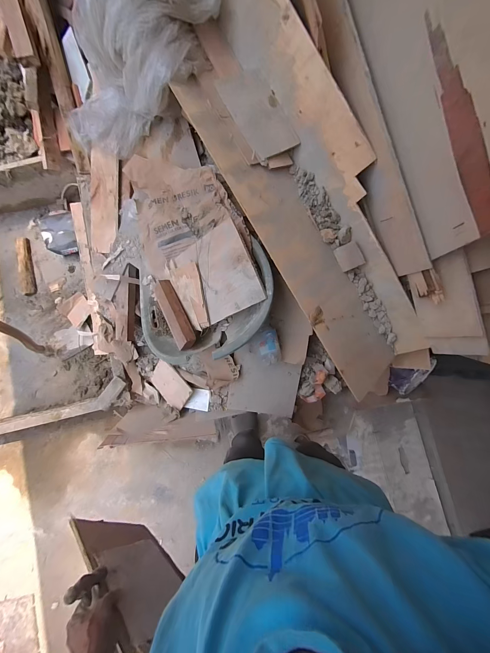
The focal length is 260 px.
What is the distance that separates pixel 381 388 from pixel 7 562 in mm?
1996

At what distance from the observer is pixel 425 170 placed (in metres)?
0.558

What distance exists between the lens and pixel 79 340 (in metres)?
1.422

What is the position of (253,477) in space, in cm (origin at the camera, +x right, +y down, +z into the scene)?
(1.5, 27.6, 48.1)

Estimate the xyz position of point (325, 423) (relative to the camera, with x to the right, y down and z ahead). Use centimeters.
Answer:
(39.1, 47.0, 126.6)

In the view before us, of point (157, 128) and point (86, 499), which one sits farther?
point (86, 499)

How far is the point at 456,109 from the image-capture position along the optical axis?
0.469m

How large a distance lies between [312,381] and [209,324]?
0.452 m

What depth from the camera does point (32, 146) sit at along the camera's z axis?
121.3cm

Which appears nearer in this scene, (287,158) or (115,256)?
(287,158)

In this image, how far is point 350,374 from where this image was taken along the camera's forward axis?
73.9 centimetres

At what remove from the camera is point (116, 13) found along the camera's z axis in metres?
0.623

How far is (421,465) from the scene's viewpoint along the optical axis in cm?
124.8

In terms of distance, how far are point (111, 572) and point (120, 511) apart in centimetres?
91.9

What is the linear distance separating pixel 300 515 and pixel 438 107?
0.726 m

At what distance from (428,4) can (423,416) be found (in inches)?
55.44

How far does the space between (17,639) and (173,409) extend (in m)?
1.467

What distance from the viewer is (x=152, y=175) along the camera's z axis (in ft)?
2.725

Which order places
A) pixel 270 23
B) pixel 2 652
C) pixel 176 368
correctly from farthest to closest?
pixel 2 652 → pixel 176 368 → pixel 270 23

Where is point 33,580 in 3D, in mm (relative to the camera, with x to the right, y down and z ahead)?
(-1077, 1294, 1335)

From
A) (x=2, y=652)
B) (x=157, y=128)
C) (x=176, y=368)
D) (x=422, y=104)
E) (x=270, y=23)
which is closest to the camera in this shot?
(x=422, y=104)

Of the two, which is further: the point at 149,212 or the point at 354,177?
the point at 149,212

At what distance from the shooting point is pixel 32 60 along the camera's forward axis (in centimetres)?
90.6
